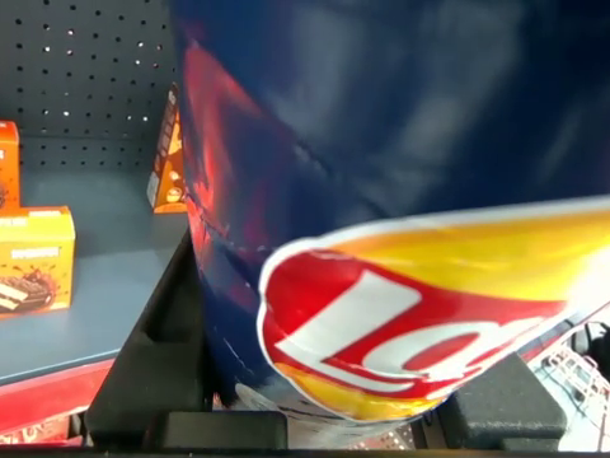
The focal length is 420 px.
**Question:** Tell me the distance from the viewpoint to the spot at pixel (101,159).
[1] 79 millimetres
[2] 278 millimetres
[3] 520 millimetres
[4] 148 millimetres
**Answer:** [3]

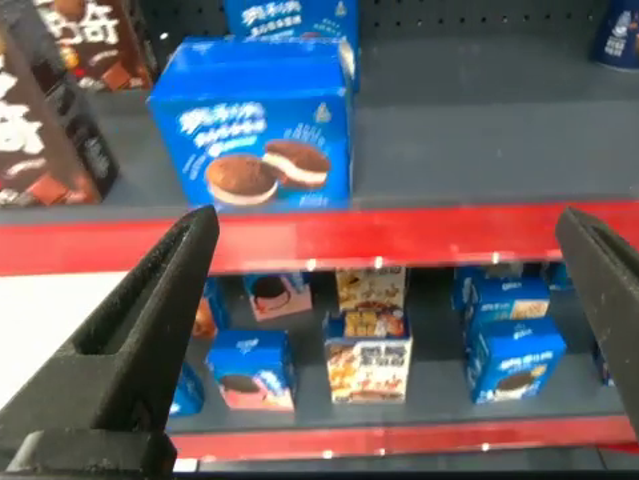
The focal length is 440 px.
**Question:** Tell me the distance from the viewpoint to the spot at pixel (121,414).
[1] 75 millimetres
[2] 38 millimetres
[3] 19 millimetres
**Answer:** [1]

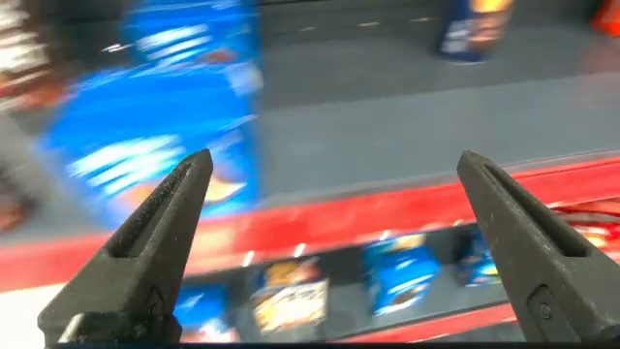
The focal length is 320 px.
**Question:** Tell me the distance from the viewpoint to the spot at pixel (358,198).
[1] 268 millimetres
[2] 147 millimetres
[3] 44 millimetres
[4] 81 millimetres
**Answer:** [1]

